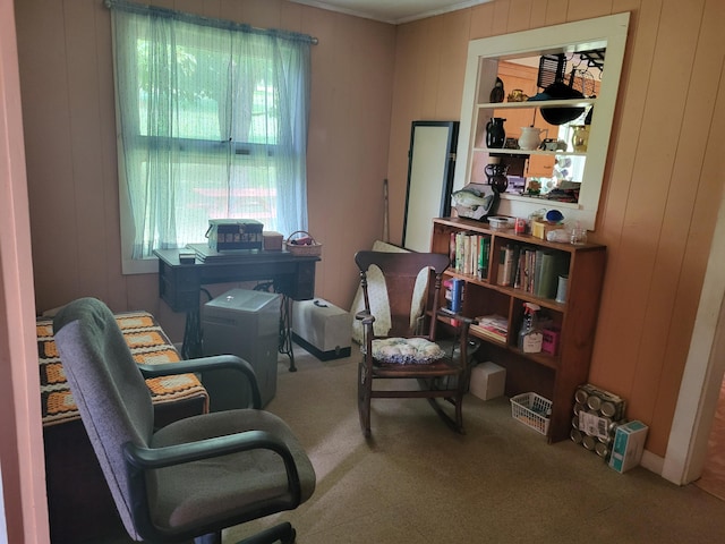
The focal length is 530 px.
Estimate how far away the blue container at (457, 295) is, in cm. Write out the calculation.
Edges: (458, 278), (455, 313)
Actual size ~ 22.4 cm
Apparent size = sqrt((458 - 455)**2 + (313 - 278)**2) = 35 px
Distance = focal length * actual size / apparent size = 530 * 22.4 / 35 = 339.2 cm
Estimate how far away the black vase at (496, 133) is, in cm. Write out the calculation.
Edges: (495, 117), (495, 148)
Actual size ~ 20.1 cm
Apparent size = 148 - 117 = 31 px
Distance = focal length * actual size / apparent size = 530 * 20.1 / 31 = 343.6 cm
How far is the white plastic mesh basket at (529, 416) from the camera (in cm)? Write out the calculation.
Edges: (511, 398), (546, 436)
Actual size ~ 30.1 cm
Apparent size = sqrt((546 - 511)**2 + (436 - 398)**2) = 52 px
Distance = focal length * actual size / apparent size = 530 * 30.1 / 52 = 306.8 cm
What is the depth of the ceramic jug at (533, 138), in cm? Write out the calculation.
Edges: (519, 137), (545, 137)
Actual size ~ 16.0 cm
Apparent size = 545 - 519 = 26 px
Distance = focal length * actual size / apparent size = 530 * 16.0 / 26 = 326.2 cm
